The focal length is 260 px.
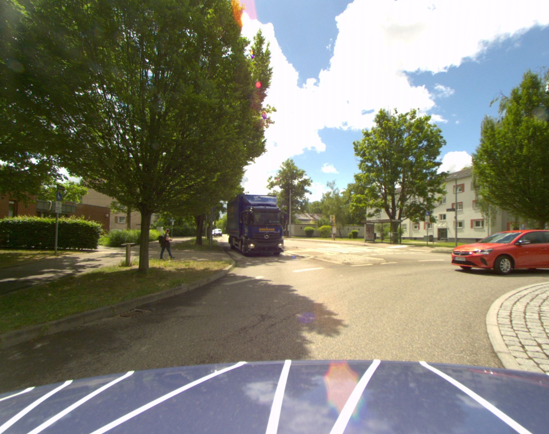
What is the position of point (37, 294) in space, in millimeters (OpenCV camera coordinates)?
(-5702, 1873, 6604)

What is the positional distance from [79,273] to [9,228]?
9.50 metres

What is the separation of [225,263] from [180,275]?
3696 mm

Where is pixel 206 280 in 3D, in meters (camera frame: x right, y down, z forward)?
(-2.08, 1.99, 8.23)

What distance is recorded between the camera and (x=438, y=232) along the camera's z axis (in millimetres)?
42915

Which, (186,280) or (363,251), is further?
(363,251)

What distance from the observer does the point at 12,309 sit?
542 cm

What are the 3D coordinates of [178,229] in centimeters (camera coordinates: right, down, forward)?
(-1786, 238, 5056)

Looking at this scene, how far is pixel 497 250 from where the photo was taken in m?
8.13

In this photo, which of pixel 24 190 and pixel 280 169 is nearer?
pixel 24 190

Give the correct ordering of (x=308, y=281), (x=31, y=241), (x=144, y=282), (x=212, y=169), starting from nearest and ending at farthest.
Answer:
(x=212, y=169) → (x=144, y=282) → (x=308, y=281) → (x=31, y=241)

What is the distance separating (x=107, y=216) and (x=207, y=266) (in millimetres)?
24146

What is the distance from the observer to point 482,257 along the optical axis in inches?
328

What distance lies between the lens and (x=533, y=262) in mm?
7704

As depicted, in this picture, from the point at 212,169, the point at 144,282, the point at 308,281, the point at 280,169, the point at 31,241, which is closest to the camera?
the point at 212,169

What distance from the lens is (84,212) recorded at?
26977mm

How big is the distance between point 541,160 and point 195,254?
19.9 metres

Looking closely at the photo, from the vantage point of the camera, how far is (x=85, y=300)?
19.9 feet

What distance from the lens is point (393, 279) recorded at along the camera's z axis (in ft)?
28.0

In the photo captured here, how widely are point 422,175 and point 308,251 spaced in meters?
15.6

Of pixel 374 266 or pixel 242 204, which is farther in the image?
pixel 242 204

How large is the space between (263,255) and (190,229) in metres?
38.1

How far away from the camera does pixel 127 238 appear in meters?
20.3
